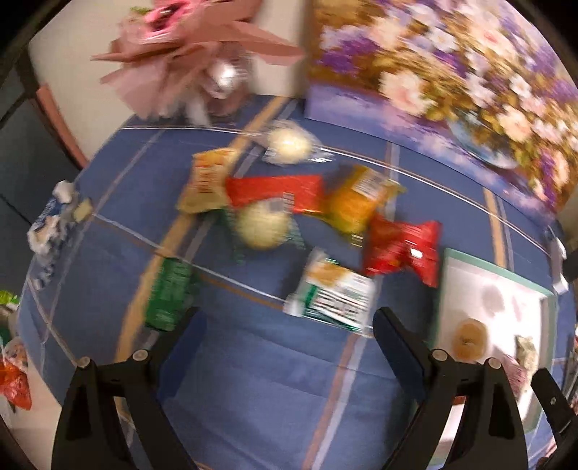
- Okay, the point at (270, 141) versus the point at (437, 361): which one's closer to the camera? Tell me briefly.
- The point at (437, 361).
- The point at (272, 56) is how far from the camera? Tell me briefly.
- Close to 19cm.
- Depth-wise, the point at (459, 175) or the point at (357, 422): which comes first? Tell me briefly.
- I'd say the point at (357, 422).
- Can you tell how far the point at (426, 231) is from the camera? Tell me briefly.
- It's about 19cm away.
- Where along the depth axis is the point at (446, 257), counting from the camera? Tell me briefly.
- The point at (446, 257) sits about 19cm away.
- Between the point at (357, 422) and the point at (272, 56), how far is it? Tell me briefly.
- roughly 40cm
